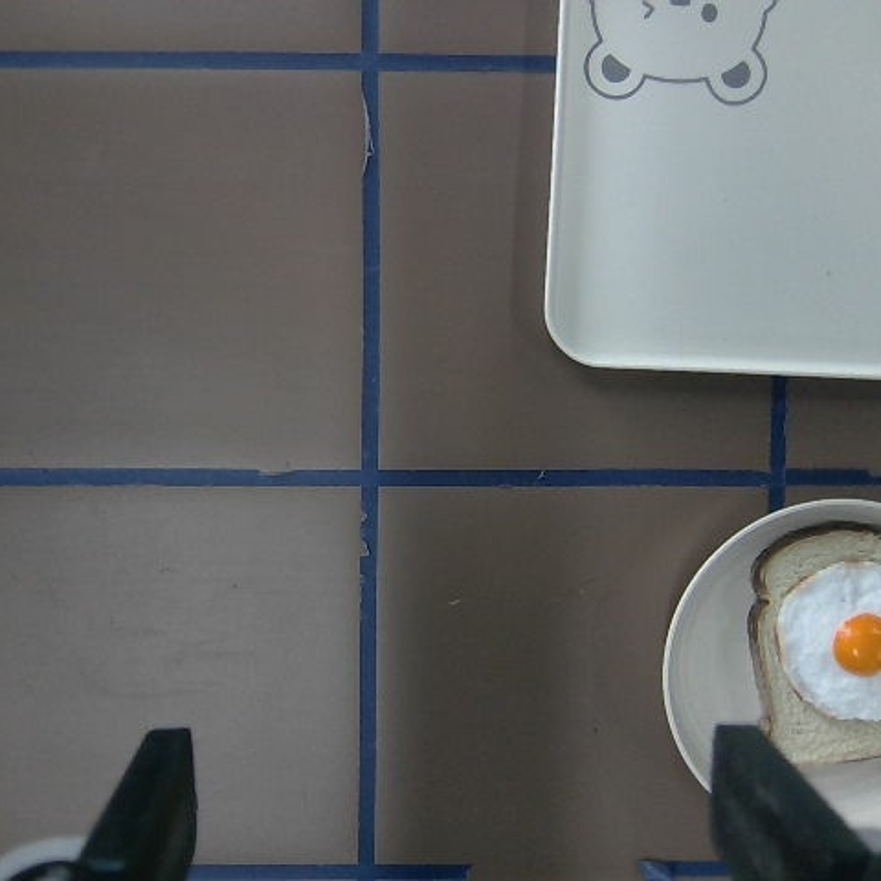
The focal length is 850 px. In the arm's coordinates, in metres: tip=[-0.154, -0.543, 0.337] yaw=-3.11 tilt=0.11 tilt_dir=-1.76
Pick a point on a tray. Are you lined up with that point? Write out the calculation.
Tray: pixel (755, 182)
Spot straight below the gripper: (393, 536)
Gap right in the image ~ 0.211 m
Gap up in the image ~ 0.199 m
Image right, in the arm's axes = (cos(yaw), sin(yaw)) = (cos(-3.11), sin(-3.11)) = (-1.000, -0.032)
Image up, in the arm's axes = (-sin(yaw), cos(yaw)) = (0.032, -1.000)
Move = gap right * image right + gap up * image up = 0.211 * (-1.000, -0.032) + 0.199 * (0.032, -1.000) = (-0.205, -0.206) m
Goal = tip + move = (-0.154, -0.543) + (-0.205, -0.206) = (-0.359, -0.749) m
Distance to move = sqrt((-0.205)**2 + (-0.206)**2) = 0.291 m
Lined up (within 0.02 m)? 0.291 >= 0.02, so no
